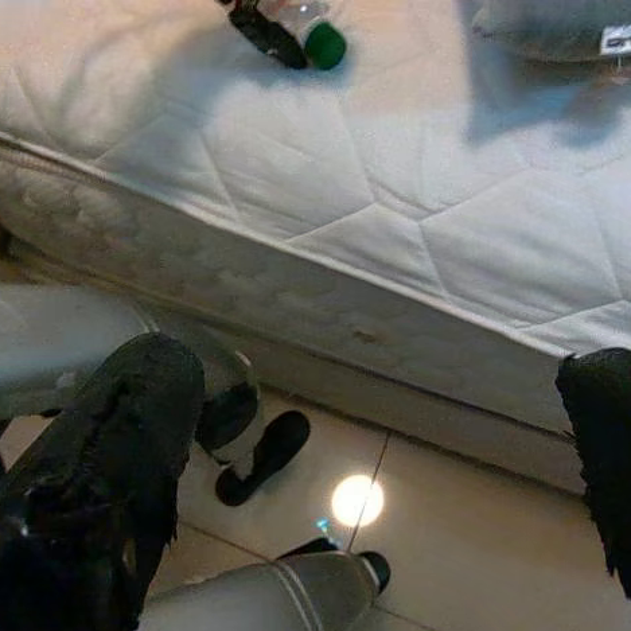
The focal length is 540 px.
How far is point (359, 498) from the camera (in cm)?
81.4
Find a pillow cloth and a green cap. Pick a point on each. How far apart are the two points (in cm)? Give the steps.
Pillow cloth: pixel (545, 30), depth: about 33.2 cm
Green cap: pixel (323, 46), depth: about 38.5 cm
Offset across the image: about 13.9 cm
Depth offset = 38.5 - 33.2 = 5.3 cm
Straight-line distance = sqrt(offset across the image^2 + depth offset^2) = sqrt(13.9^2 + 5.3^2) = 14.9 cm
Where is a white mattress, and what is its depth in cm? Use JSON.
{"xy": [433, 214], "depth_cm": 38.2}
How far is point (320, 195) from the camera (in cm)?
40.3
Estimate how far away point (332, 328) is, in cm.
55.2
